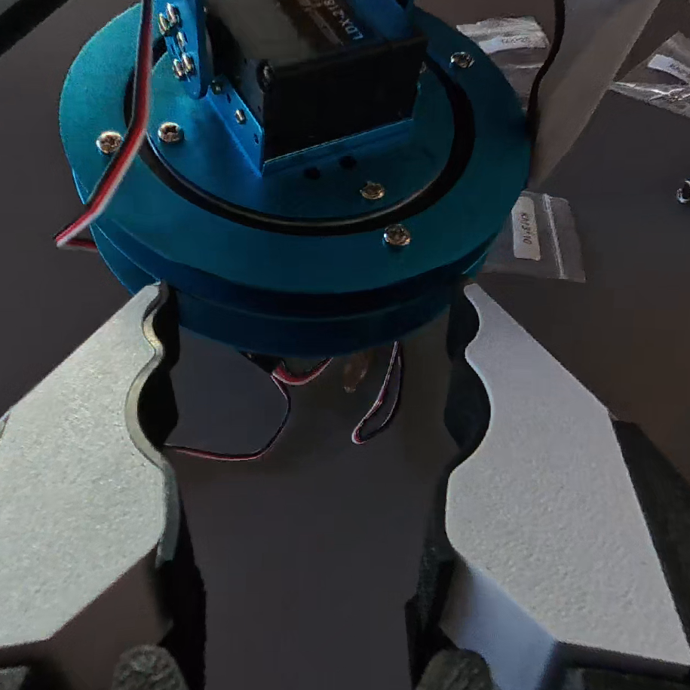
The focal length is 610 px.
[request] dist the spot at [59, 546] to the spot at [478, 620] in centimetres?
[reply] Approx. 5.0 centimeters
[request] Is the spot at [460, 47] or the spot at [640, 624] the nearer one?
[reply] The spot at [640, 624]
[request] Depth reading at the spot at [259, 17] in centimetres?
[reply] Approx. 12.7 centimeters
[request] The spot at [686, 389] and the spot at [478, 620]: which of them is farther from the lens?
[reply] The spot at [686, 389]
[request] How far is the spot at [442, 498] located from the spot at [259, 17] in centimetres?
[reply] Approx. 10.6 centimeters
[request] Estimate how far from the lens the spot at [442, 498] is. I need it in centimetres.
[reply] Approx. 8.0 centimeters
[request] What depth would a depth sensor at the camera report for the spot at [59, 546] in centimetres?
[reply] Approx. 7.1 centimeters
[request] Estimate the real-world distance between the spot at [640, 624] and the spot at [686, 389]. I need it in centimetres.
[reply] Approx. 17.6 centimeters
